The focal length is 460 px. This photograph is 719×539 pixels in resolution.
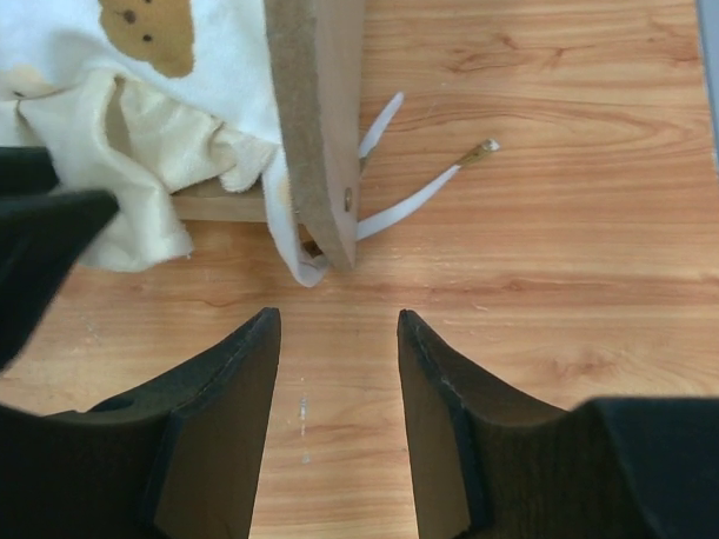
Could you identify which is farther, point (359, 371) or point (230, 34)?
point (359, 371)

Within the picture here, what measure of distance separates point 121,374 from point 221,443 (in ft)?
0.879

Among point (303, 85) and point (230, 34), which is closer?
point (303, 85)

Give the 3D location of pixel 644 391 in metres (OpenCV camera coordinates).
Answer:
(0.186, 0.079, 0.298)

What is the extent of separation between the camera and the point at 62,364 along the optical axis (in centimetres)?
31.5

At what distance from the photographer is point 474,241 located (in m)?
0.316

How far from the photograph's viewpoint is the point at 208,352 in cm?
10.5

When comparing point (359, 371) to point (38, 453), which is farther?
point (359, 371)

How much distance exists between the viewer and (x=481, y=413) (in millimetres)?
69

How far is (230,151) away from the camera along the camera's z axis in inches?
7.39

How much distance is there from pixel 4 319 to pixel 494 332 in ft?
0.863

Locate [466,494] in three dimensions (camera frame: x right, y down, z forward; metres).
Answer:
(0.014, 0.030, 0.061)

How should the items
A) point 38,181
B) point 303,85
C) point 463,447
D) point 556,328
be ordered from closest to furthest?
point 463,447 → point 303,85 → point 38,181 → point 556,328

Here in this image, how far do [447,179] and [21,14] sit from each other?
0.246 m

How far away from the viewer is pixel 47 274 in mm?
174

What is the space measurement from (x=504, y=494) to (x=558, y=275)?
0.927ft

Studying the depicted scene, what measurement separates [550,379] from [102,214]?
27.5cm

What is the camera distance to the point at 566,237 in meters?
0.314

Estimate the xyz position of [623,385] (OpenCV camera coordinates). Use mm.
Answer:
(172, 76, 299)

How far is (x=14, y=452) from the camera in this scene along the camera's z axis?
0.039 m

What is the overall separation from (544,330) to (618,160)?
0.434 feet

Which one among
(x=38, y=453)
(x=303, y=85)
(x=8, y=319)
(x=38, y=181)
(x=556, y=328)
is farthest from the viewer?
(x=556, y=328)

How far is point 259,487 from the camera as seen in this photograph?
0.299m
